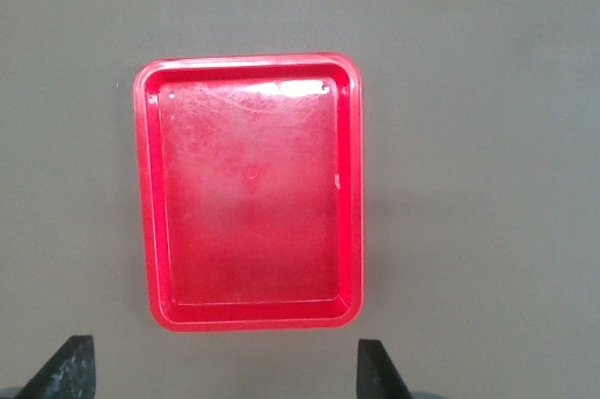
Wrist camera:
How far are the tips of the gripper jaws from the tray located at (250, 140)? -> About 408 millimeters.
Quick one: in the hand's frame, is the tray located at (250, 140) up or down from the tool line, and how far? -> 70 millimeters up.
